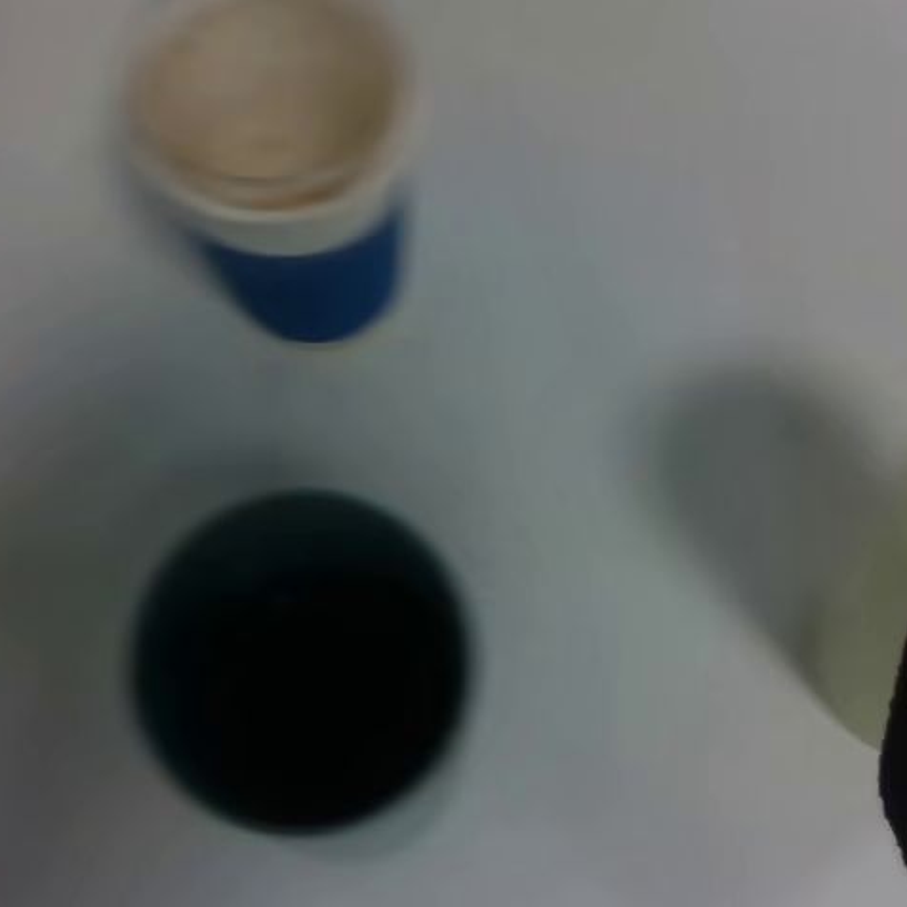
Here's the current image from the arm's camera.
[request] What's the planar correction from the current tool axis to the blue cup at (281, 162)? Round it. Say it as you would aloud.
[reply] Left three centimetres, then up three centimetres
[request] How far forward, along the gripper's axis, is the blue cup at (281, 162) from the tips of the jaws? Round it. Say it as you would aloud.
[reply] Nineteen centimetres
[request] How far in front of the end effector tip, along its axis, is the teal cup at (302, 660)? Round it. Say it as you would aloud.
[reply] Seventeen centimetres
